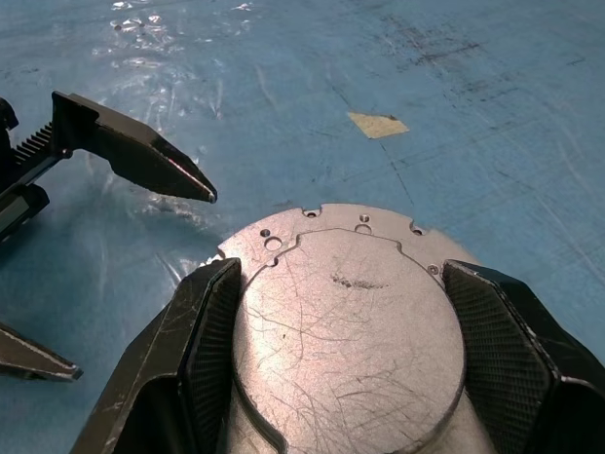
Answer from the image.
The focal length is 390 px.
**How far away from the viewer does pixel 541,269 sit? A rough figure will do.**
The depth is 15 centimetres.

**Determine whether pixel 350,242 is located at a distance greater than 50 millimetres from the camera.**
Yes.

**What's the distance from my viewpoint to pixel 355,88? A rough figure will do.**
I'd estimate 23 centimetres.

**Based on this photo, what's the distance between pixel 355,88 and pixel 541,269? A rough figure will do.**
That's roughly 14 centimetres.

